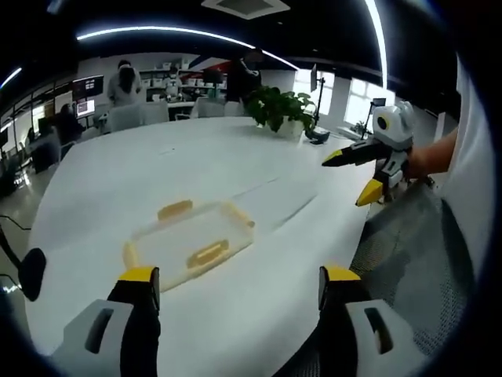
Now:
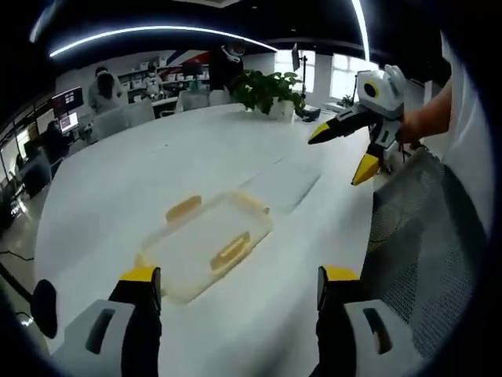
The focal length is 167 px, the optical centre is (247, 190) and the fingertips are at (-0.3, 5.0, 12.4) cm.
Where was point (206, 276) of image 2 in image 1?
[182, 273]
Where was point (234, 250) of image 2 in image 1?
[210, 254]
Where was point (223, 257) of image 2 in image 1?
[199, 258]
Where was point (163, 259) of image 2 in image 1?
[149, 252]
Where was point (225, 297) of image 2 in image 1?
[198, 295]
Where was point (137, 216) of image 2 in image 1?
[133, 210]
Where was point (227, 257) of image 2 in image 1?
[202, 259]
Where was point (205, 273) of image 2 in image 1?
[181, 270]
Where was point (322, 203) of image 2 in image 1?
[310, 224]
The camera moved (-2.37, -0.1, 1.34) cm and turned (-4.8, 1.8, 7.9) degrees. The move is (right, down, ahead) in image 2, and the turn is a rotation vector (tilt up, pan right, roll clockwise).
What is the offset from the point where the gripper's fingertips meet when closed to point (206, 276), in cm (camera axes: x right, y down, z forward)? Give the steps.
Same point in image 1: (182, 273)
Lens distortion: too large to triangulate
Estimated depth: about 17.0 cm
Right of the camera: about -4.7 cm
Down from the camera: about 10.0 cm
Offset = (right, down, depth) - fingertips = (-4.7, 10.0, 17.0) - (-0.3, 5.0, 12.4) = (-4.4, 5.0, 4.6) cm
Between the fingers? no
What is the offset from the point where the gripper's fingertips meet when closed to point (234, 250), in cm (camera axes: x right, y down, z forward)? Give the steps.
Same point in image 1: (210, 254)
Lens distortion: too large to triangulate
Estimated depth: about 17.9 cm
Right of the camera: about -1.4 cm
Down from the camera: about 6.8 cm
Offset = (right, down, depth) - fingertips = (-1.4, 6.8, 17.9) - (-0.3, 5.0, 12.4) = (-1.1, 1.8, 5.5) cm
Between the fingers? no
